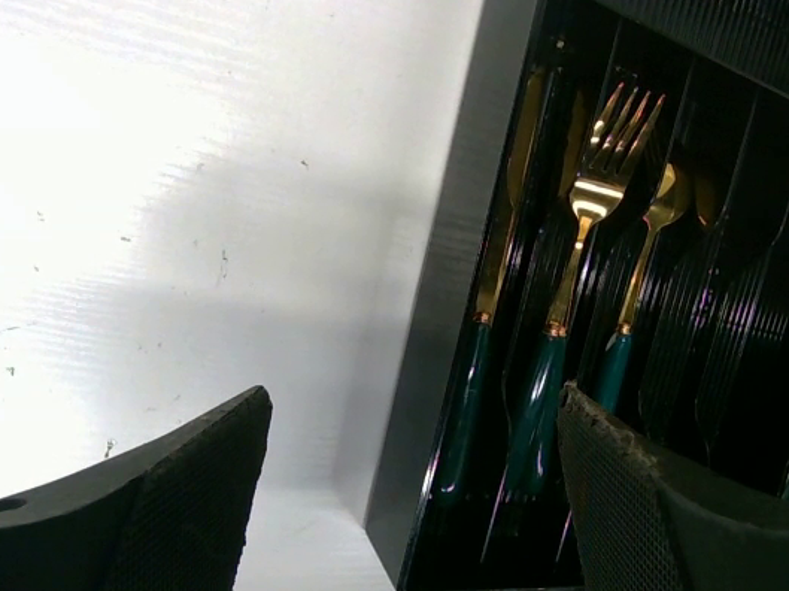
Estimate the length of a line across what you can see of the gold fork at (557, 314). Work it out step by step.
Real size ≈ 18.1 cm
Endpoints: (504, 485), (625, 98)
Size in pixels = sqrt((625 - 504)^2 + (485 - 98)^2) = 405 px
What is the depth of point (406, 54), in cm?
23.9
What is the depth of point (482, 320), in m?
0.26
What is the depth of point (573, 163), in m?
0.26
